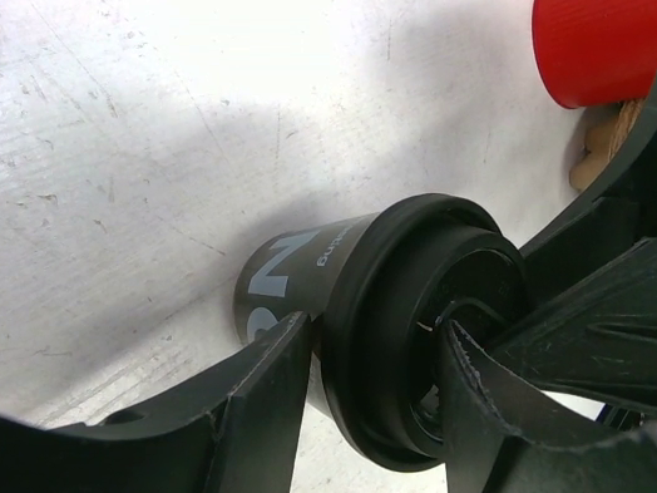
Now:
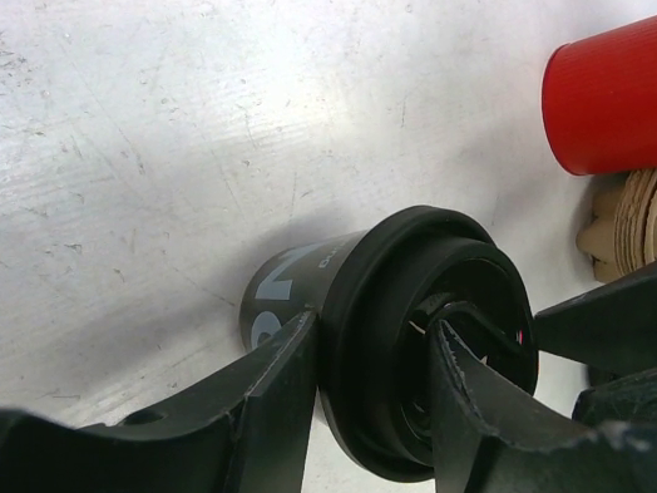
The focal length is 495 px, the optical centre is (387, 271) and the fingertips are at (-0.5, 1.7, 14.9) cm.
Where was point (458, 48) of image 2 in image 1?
out of view
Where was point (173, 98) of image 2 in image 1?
[140, 32]
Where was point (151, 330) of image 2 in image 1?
[139, 284]
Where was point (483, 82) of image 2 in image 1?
[470, 9]
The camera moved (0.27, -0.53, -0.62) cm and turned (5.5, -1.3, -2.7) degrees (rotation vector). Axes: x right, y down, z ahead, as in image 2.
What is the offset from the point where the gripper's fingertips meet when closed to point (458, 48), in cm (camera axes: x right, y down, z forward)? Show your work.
In image 1: out of view, so can't triangulate
Depth by eye ≈ 30.3 cm
Right of the camera ≈ 4.4 cm
Down from the camera ≈ -13.8 cm
From the fingertips = (right, down, depth) − fingertips = (4.4, -13.8, 30.3) − (-0.5, 1.7, 14.9) = (4.9, -15.5, 15.4) cm
Is that point where the fingertips would close? no
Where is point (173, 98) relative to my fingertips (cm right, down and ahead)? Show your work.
In image 1: (140, 32)
Lens distortion: small, but the point shifts too little to triangulate reliably
Depth by eye ≈ 19.5 cm
Right of the camera = (x − centre x) × depth ÷ focal length = (173 − 387) × 19.5 ÷ 495 = -8.4 cm
Down from the camera = (y − centre y) × depth ÷ focal length = (98 − 271) × 19.5 ÷ 495 = -6.8 cm
From the fingertips = (right, down, depth) − fingertips = (-8.4, -6.8, 19.5) − (-0.5, 1.7, 14.9) = (-7.9, -8.5, 4.6) cm
Is that point where the fingertips would close? no
